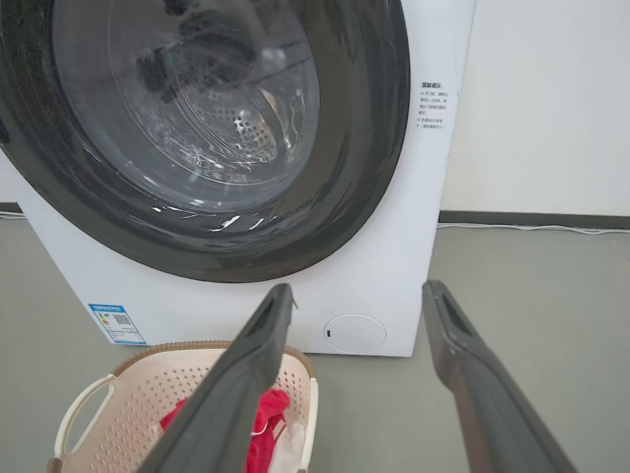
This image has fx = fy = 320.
the spot at <375, 147> camera distance: 34 centimetres
farther from lens, the spot at <254, 48> or the spot at <341, 340>: The spot at <341, 340>
camera-to-spot at <126, 242> distance: 47 centimetres
